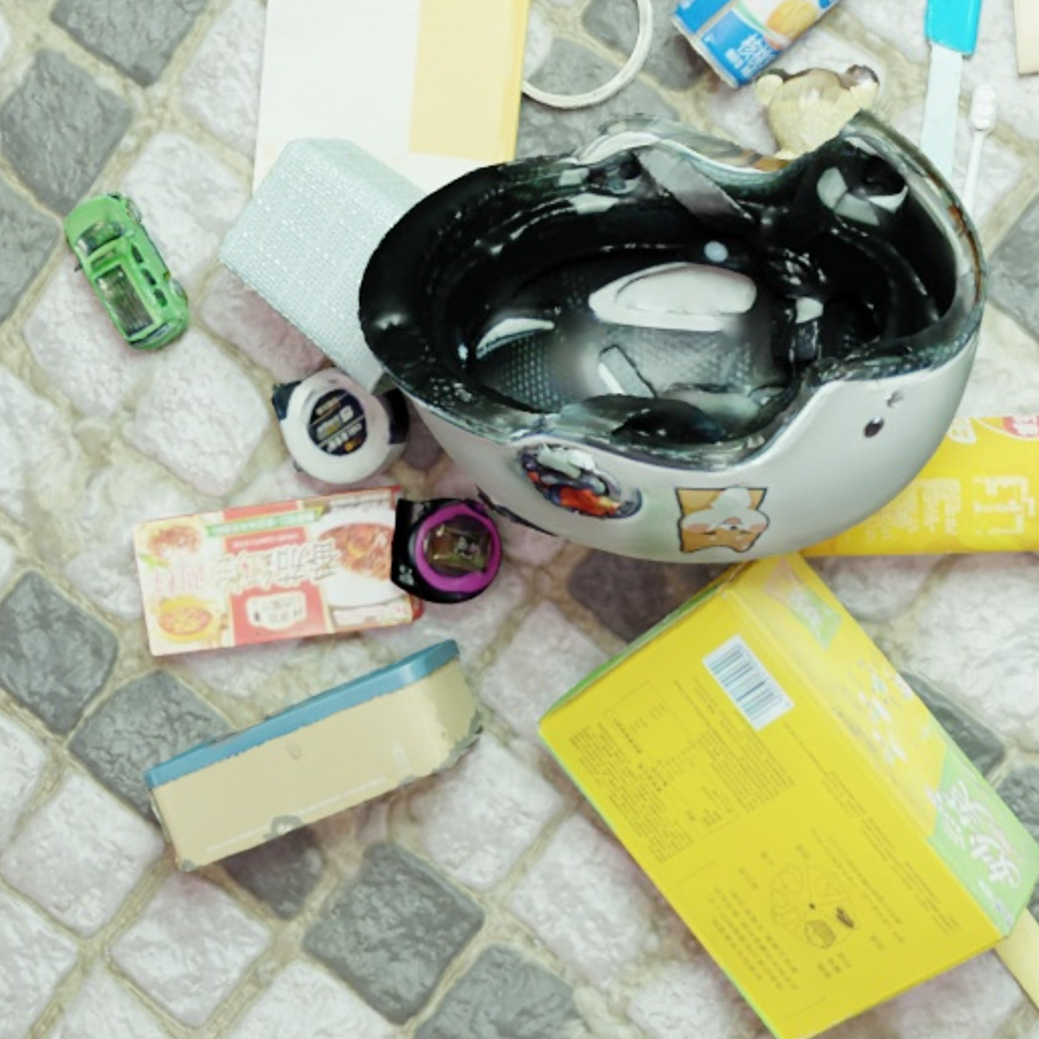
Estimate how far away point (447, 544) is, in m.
0.959
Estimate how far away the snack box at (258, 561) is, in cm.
101.5
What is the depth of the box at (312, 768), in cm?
98.3
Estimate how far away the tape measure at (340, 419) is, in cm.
100.0
